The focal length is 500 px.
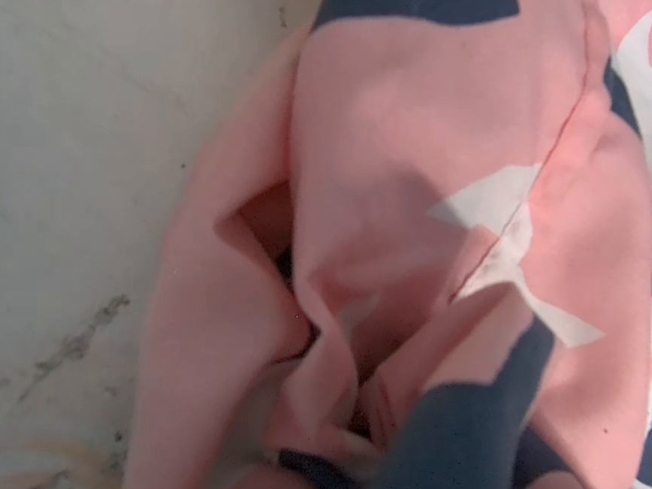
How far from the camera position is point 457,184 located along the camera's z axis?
0.280ft

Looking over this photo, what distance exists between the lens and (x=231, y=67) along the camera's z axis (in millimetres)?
109

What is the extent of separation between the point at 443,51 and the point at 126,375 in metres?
0.081

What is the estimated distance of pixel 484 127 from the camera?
0.287 ft

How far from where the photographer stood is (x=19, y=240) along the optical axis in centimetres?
9.7

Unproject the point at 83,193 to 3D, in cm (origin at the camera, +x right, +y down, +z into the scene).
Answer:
(-4.3, -0.9, 10.0)

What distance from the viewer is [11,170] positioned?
3.78 inches

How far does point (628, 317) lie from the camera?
4.06 inches

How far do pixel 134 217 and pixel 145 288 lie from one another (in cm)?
1.3

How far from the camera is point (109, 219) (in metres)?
0.102

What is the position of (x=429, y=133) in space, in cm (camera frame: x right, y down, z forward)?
(1.8, -1.7, 8.3)

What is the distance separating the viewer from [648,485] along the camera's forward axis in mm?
125

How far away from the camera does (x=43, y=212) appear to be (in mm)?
98

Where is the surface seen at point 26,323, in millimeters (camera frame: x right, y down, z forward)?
(-50, 13, 97)
